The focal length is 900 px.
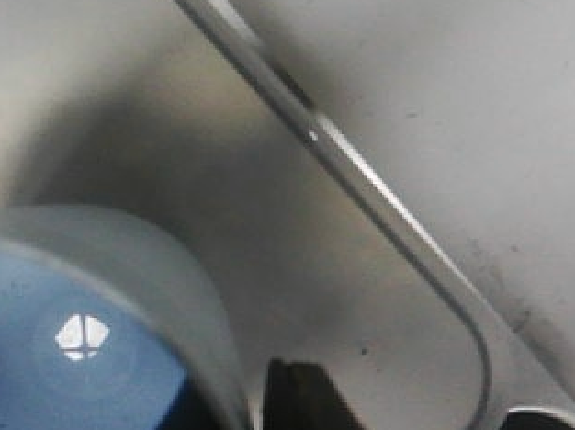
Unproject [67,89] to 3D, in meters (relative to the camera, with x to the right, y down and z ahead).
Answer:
(-0.043, -0.025, 0.175)

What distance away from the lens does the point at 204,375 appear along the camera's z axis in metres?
0.12

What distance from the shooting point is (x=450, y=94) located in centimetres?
21.3

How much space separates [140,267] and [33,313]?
0.108 ft

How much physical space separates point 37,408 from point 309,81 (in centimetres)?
9.5

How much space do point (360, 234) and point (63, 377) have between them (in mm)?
69

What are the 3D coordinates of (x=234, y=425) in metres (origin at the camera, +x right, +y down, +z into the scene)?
(-0.006, 0.025, 0.107)

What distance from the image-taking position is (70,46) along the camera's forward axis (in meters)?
0.17

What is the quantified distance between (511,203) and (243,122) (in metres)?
0.07

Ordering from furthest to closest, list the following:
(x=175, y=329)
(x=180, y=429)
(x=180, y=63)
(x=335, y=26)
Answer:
(x=335, y=26) > (x=180, y=63) > (x=175, y=329) > (x=180, y=429)

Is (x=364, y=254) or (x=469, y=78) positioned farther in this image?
(x=469, y=78)

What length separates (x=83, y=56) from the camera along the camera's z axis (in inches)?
6.86

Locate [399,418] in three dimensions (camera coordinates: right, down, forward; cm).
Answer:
(2.3, 4.2, 18.6)

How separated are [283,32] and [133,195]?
0.06 meters

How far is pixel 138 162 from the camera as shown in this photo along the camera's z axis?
0.18 m

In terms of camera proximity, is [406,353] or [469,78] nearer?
[406,353]

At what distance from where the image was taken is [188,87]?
17.6cm

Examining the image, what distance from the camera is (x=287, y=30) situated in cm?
21.1

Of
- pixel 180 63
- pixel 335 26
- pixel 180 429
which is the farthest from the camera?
pixel 335 26

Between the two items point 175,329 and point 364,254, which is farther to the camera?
point 364,254

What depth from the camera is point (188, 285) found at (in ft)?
0.57

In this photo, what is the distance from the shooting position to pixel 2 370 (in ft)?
0.61

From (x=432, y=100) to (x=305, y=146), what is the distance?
48 millimetres
